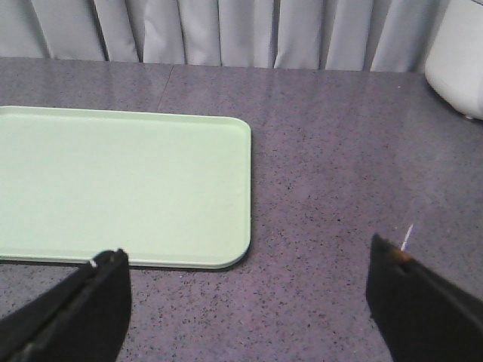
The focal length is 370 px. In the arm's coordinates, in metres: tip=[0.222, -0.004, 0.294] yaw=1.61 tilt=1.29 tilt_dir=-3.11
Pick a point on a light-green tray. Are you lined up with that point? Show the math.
Light-green tray: at (153, 185)
Spot straight below the gripper: below the picture
Gap right in the picture: about -0.101 m
Gap up in the picture: about 0.258 m
Picture right, in the arm's axes = (cos(yaw), sin(yaw)) = (cos(1.61), sin(1.61)) = (-0.039, 0.999)
Picture up, in the arm's axes = (-sin(yaw), cos(yaw)) = (-0.999, -0.039)
Move = gap right * picture right + gap up * picture up = -0.101 * (-0.039, 0.999) + 0.258 * (-0.999, -0.039) = (-0.254, -0.111) m
Goal = tip + move = (0.222, -0.004) + (-0.254, -0.111) = (-0.032, -0.115) m
Distance to move = sqrt((-0.254)^2 + (-0.111)^2) = 0.277 m
Lined up (within 0.02 m)? 0.277 >= 0.02, so no
